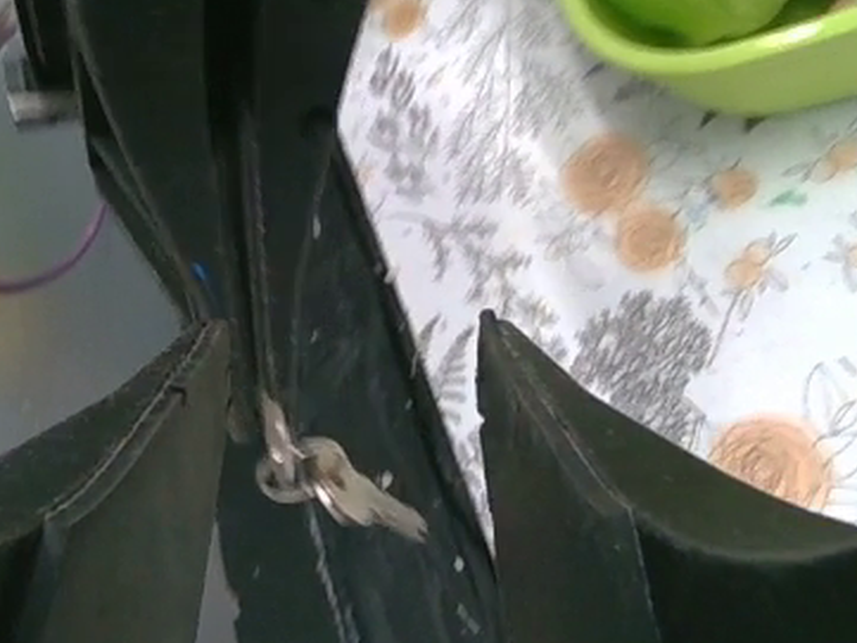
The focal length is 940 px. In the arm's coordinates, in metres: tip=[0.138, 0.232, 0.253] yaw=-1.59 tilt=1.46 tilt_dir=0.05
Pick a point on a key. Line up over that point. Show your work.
Key: at (347, 489)
Going straight down, the gripper lands at: (740, 581)
Gap right in the picture ≈ -0.040 m
Gap up in the picture ≈ -0.006 m (measured in the arm's xy plane; from this camera angle, the point appears above the landing spot)
Picture right, in the arm's axes = (cos(yaw), sin(yaw)) = (cos(-1.59), sin(-1.59)) = (-0.019, -1.000)
Picture up, in the arm's axes = (-sin(yaw), cos(yaw)) = (1.000, -0.019)
Move = gap right × picture right + gap up × picture up = -0.040 × (-0.019, -1.000) + (-0.006) × (1.000, -0.019) = (-0.005, 0.040) m
Target = tip + move = (0.138, 0.232) + (-0.005, 0.040) = (0.133, 0.272) m
Distance to move = √((-0.005)² + 0.040²) = 0.040 m
Lined up to begin with (within 0.02 m)? 0.040 ≥ 0.02, so no
